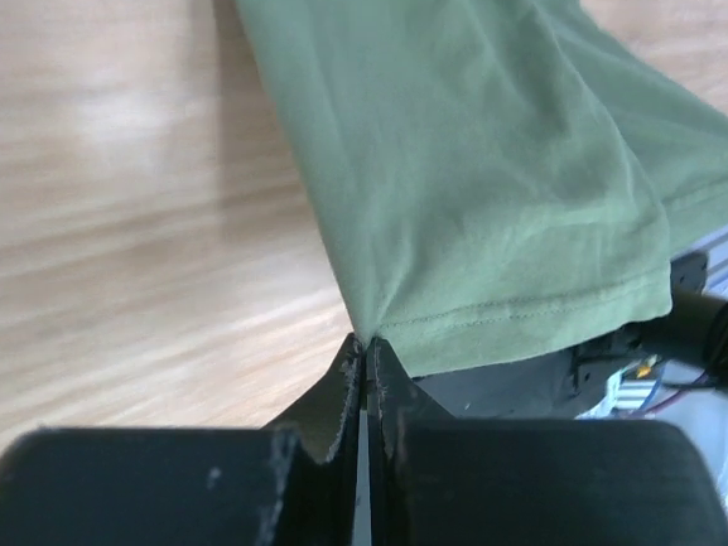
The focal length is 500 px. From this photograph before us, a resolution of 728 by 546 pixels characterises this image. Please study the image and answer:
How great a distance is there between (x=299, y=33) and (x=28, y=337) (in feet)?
0.51

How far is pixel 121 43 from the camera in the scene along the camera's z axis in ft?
0.61

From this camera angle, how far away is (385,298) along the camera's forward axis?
0.16 meters

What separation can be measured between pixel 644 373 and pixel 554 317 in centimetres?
32.5

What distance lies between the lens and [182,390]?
0.736 ft

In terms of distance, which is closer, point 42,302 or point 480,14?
point 42,302

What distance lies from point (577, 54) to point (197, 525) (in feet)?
0.88

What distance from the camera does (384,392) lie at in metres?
0.10

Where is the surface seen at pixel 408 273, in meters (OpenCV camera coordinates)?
(0.015, 0.000, 0.168)

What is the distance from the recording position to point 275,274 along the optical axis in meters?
0.24

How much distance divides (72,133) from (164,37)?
5.0cm

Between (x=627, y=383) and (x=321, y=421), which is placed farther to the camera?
(x=627, y=383)

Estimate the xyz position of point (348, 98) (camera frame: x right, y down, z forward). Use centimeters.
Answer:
(-0.6, -7.0, 20.1)

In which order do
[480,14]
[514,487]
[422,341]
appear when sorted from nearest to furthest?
[514,487] → [422,341] → [480,14]

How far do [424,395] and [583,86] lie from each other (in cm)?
17.8

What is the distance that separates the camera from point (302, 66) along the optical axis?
19.5cm

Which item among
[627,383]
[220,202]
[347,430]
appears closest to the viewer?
[347,430]

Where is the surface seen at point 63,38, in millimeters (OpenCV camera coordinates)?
(-104, -81, 176)

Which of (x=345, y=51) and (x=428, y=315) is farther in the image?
(x=345, y=51)

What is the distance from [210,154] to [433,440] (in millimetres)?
198

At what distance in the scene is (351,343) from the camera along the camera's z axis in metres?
0.14

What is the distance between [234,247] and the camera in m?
0.22

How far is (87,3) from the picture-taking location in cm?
17.7
